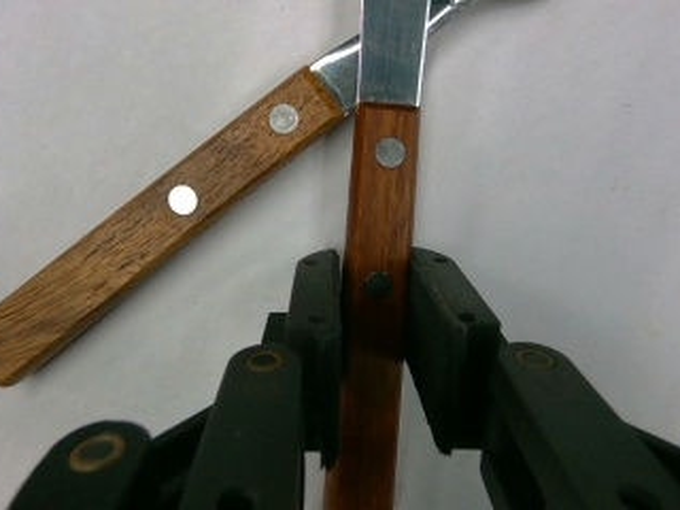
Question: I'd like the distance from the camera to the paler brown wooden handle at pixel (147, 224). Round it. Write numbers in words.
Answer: four inches

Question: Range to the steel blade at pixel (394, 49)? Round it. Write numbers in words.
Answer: three inches

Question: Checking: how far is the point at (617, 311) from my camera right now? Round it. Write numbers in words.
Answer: four inches

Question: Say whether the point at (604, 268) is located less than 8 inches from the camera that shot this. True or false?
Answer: true

